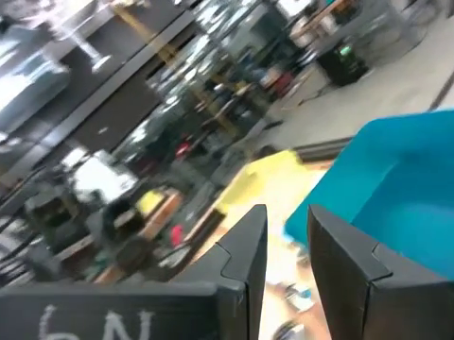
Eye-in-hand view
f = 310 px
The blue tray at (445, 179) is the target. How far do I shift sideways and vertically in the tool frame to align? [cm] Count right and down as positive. [+17.0, +6.3]
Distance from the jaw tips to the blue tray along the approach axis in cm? 18.4
